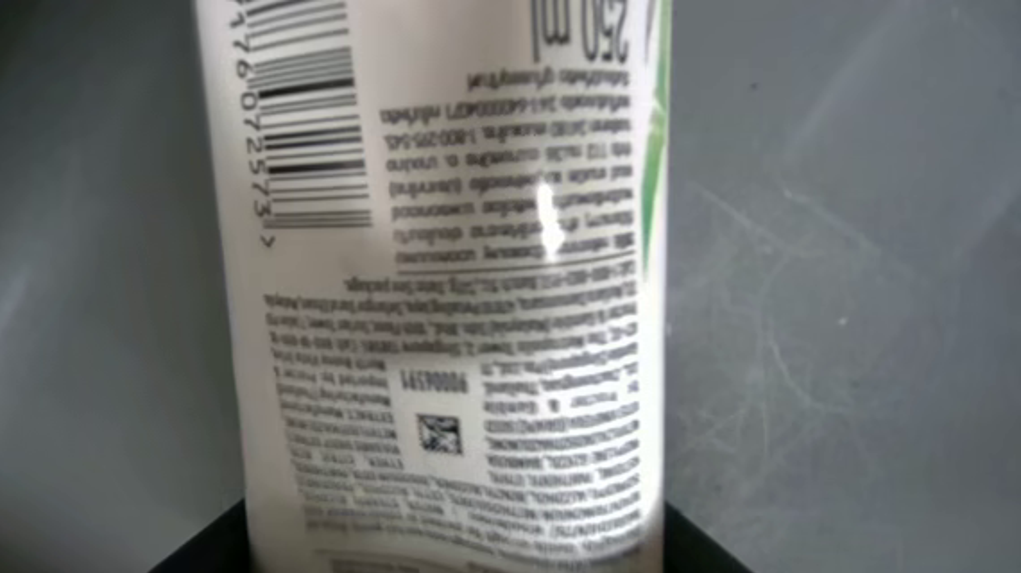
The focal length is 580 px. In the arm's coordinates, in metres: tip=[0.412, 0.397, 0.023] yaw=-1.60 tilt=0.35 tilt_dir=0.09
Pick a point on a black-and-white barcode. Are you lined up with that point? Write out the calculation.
Black-and-white barcode: at (301, 79)
Going straight down, the gripper lands at: (444, 529)
Gap right in the image ~ -0.014 m
Gap up in the image ~ 0.063 m
Image right, in the arm's axes = (cos(yaw), sin(yaw)) = (cos(-1.60), sin(-1.60)) = (-0.029, -1.000)
Image up, in the arm's axes = (-sin(yaw), cos(yaw)) = (1.000, -0.029)
Move = gap right * image right + gap up * image up = -0.014 * (-0.029, -1.000) + 0.063 * (1.000, -0.029) = (0.063, 0.012) m
Target = tip + move = (0.412, 0.397) + (0.063, 0.012) = (0.475, 0.409) m
Distance to move = sqrt(0.063**2 + 0.012**2) = 0.064 m
Lined up (within 0.02 m)? 0.064 >= 0.02, so no
